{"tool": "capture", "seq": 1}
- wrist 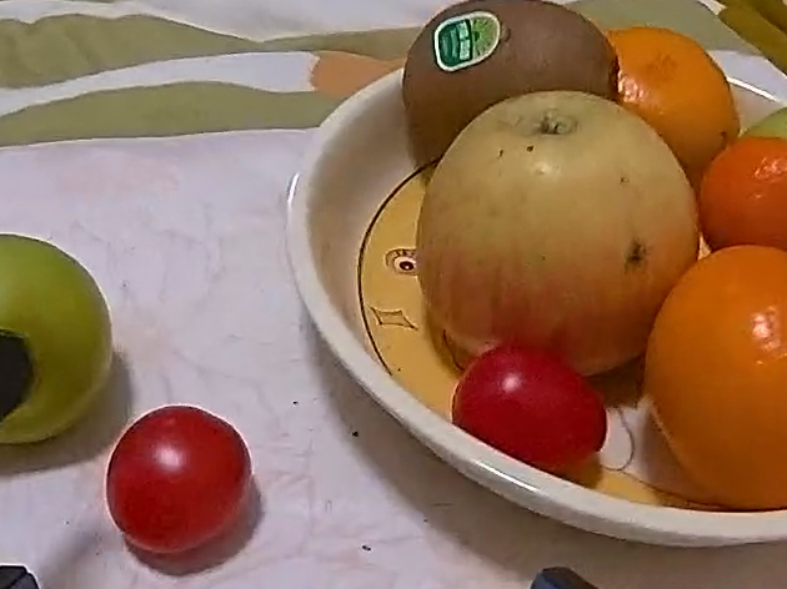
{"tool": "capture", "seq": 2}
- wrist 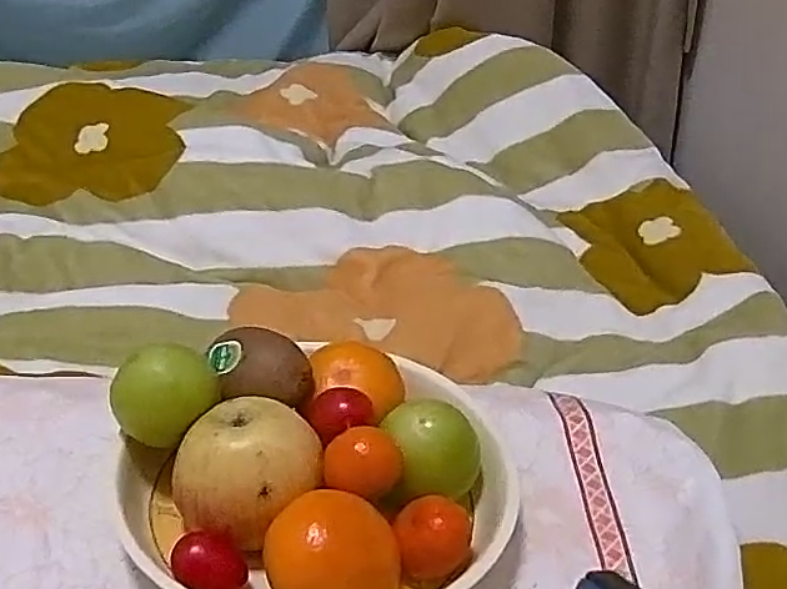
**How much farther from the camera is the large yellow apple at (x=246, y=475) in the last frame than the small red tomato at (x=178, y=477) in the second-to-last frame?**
0.214 meters

